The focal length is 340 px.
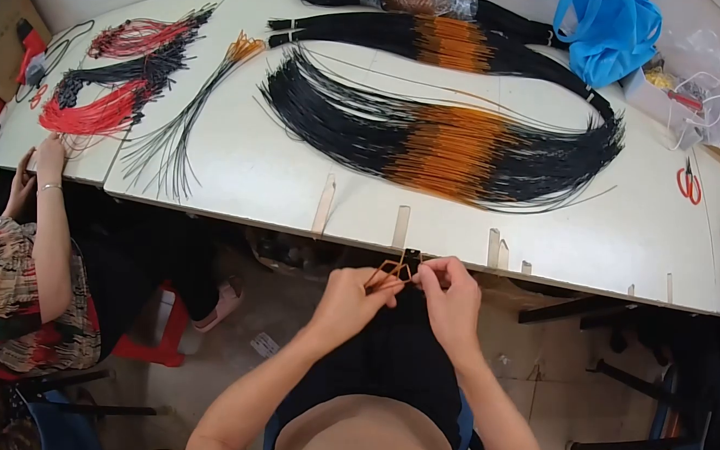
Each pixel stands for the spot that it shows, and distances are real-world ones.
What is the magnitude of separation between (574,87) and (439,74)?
27.9 centimetres

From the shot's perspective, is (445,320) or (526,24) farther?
(526,24)

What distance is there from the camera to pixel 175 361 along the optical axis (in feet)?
3.451

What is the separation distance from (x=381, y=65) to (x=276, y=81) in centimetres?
17.9

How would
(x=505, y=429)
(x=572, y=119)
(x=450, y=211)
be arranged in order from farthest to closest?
(x=572, y=119), (x=450, y=211), (x=505, y=429)

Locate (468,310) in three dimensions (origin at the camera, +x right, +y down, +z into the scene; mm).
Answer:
(119, 95, 348)

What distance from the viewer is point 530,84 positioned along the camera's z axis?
0.516 metres

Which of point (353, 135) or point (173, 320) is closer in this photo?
point (353, 135)

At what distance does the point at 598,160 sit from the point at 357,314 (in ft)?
1.546

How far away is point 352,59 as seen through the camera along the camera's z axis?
534 millimetres

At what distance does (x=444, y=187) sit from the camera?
437 mm

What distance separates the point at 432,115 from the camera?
48.0 centimetres

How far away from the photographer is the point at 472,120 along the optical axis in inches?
18.81

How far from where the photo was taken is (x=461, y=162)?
445 millimetres

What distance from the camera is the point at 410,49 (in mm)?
526

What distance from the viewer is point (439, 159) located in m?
0.444

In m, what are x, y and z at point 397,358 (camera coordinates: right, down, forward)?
(0.059, 0.227, 0.534)

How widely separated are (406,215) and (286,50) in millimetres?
385

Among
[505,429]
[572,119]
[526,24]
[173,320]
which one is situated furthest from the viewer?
[173,320]

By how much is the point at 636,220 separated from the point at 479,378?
39.6cm

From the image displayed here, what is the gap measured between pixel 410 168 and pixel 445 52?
0.255 m

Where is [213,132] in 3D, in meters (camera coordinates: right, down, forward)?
(-0.238, -0.149, 0.486)

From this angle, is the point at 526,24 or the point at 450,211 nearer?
the point at 450,211
